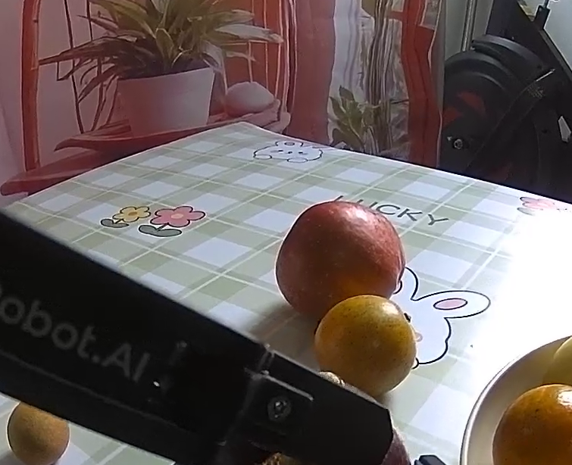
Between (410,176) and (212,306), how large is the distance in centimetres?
26.0

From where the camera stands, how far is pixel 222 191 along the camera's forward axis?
475 mm

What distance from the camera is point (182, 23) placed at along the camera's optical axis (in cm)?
74.2

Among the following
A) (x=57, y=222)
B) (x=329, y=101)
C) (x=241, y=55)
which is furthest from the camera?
(x=329, y=101)

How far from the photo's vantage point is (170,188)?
493 millimetres

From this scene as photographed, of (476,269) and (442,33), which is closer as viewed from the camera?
(476,269)

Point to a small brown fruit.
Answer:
(36,433)

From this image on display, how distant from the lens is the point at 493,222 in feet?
1.348

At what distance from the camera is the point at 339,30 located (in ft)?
3.091

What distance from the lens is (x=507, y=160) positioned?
1.216 metres

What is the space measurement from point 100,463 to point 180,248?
193 mm

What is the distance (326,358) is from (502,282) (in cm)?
15.3

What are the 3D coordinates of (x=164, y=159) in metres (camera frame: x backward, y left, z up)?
(-0.578, 0.125, 0.078)

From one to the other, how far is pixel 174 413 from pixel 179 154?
51.8cm

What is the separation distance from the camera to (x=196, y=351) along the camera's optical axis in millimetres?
87

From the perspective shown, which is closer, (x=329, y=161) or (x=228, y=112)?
(x=329, y=161)

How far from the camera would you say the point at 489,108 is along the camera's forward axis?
122.9cm

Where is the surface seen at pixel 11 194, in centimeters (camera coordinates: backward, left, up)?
(-67.8, 35.4, 6.0)
